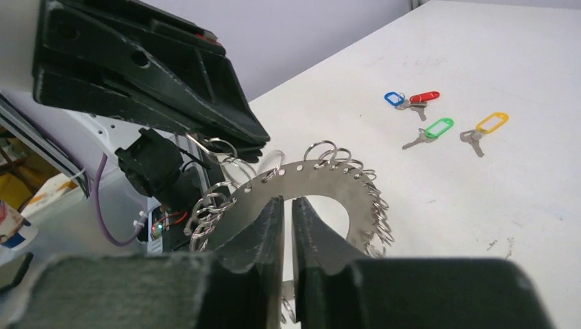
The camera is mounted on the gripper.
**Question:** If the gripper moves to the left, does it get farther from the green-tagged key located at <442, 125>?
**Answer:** Yes.

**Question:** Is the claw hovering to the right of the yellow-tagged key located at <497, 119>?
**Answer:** No.

